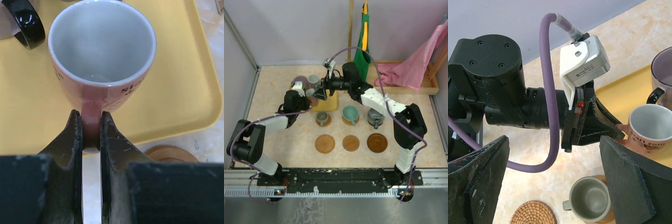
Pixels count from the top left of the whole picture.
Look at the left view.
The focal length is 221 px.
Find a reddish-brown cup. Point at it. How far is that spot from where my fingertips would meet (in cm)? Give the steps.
Where the fingertips would meet: pixel (93, 117), depth ≈ 14.9 cm
Reddish-brown cup: pixel (101, 38), depth ≈ 17.1 cm
Ahead = object depth - fingertip depth = 17.1 - 14.9 = 2.2 cm
Right of the fingertips ≈ 0.6 cm
Down from the fingertips ≈ -5.9 cm
Total distance = sqrt(ahead^2 + right^2 + down^2) = sqrt(2.2^2 + 0.6^2 + (-5.9)^2) = 6.3 cm
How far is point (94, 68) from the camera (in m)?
0.187
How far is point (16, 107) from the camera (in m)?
0.206
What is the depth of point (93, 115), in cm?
13.2
